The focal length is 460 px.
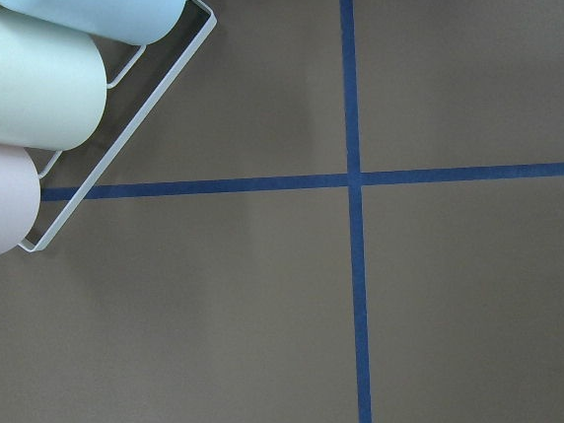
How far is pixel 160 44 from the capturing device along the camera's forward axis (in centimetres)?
35.7

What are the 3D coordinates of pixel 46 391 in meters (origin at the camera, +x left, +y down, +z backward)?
(0.189, 0.145, -0.368)

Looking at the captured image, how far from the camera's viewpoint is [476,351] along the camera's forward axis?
35.0cm

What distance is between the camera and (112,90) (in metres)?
0.359

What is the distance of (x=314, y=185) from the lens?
0.354m

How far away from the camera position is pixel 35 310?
36.7 cm

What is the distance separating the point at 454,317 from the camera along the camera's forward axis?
0.351 meters

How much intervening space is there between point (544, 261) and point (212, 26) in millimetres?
313

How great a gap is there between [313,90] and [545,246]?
8.47 inches

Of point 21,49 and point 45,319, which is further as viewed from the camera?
point 45,319

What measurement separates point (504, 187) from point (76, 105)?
300 mm

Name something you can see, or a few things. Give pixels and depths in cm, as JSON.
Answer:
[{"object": "rack", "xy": [121, 140], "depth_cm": 36.0}]

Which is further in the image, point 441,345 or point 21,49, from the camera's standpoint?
point 441,345

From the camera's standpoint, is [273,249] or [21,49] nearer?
[21,49]

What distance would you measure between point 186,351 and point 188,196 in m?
0.122

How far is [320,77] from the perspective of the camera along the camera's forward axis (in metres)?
0.353

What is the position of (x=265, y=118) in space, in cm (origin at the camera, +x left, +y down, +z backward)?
(1.3, -7.2, -35.5)

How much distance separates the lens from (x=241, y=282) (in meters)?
0.358
